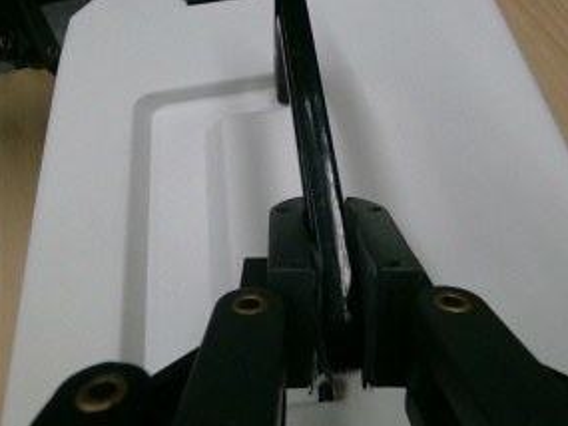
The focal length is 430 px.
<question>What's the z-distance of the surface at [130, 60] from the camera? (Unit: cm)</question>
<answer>Looks like 16.9 centimeters.</answer>
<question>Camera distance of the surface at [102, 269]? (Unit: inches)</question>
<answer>The camera is 5.2 inches from the surface at [102, 269].</answer>
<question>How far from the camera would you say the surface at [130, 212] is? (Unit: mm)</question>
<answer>Around 141 millimeters.</answer>
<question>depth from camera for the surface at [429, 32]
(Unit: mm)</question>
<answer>161 millimeters, roughly.</answer>
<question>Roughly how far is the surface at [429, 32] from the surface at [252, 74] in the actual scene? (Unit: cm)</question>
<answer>Best guess: 6.9 centimeters.</answer>
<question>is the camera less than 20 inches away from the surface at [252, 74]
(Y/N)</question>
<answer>Y</answer>
